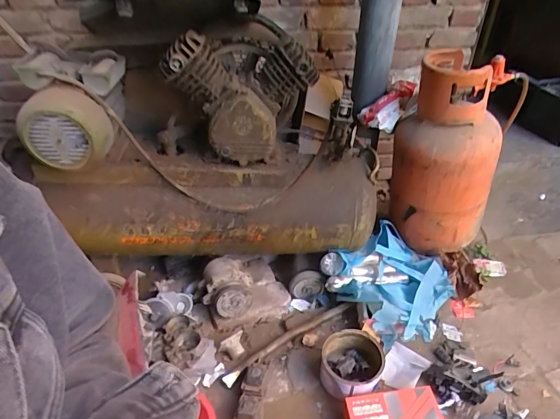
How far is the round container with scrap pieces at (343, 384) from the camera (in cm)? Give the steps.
Edges: (352, 328), (352, 396)
Actual size ≈ 16.7 cm
Size in the image = 396 − 328 = 68 px
Focal length ≈ 410 px
Depth = focal length × actual size / size in the image = 410 × 16.7 / 68 = 100.7 cm
